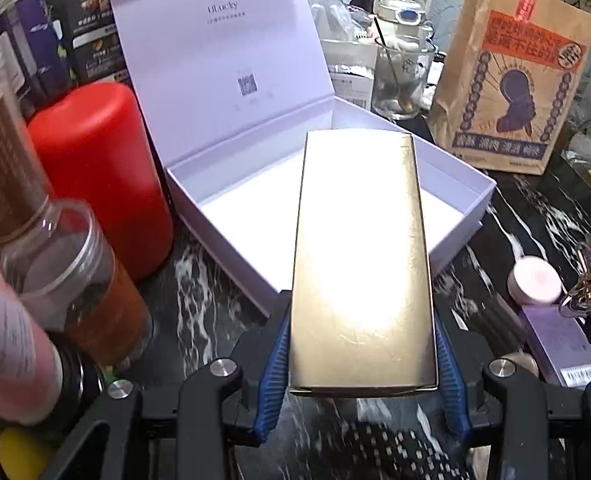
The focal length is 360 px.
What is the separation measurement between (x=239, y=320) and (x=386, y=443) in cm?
14.3

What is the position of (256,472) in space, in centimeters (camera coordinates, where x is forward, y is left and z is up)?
(19.5, 3.2, -15.2)

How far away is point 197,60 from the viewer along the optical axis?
299mm

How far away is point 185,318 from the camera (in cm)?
27.4

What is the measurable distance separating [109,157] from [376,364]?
8.42 inches

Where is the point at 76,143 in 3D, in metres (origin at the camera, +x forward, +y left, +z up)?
(0.194, 0.146, 0.058)

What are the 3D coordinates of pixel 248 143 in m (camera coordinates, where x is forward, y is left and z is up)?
(0.356, 0.050, 0.098)

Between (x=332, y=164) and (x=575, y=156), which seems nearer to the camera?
(x=332, y=164)

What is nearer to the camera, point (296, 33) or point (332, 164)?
point (332, 164)

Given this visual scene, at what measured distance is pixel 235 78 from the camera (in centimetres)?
32.6

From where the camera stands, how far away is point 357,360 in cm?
9.6

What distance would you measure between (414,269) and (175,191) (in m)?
0.26

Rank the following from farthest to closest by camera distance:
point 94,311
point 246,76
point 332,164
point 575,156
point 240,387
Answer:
1. point 575,156
2. point 246,76
3. point 94,311
4. point 332,164
5. point 240,387

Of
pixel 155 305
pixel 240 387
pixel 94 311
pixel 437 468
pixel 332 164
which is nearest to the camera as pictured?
pixel 240 387

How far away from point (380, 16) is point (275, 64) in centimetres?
25.7

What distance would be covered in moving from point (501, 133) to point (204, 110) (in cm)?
33.0

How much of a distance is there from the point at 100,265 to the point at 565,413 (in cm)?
23.0

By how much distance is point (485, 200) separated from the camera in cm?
28.6

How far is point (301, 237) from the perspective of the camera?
0.384 feet

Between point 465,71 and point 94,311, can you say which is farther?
point 465,71

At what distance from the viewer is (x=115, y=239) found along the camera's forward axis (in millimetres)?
251

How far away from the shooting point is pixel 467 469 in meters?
0.17

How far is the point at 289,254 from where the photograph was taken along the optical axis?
31.1cm
